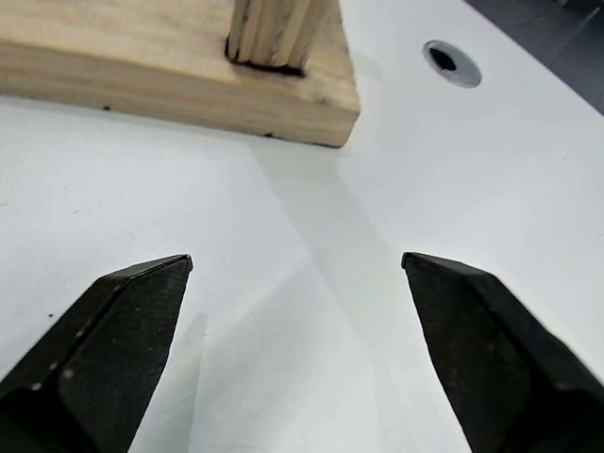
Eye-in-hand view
By my estimate, point column 81, row 81 is 0.131 m from the camera.
From the lens, point column 220, row 276 is about 0.124 m away.
The estimated distance from point column 43, row 15 to point column 220, row 276 is 0.138 m.
From where the picture was taken, point column 181, row 92 is about 0.137 m away.
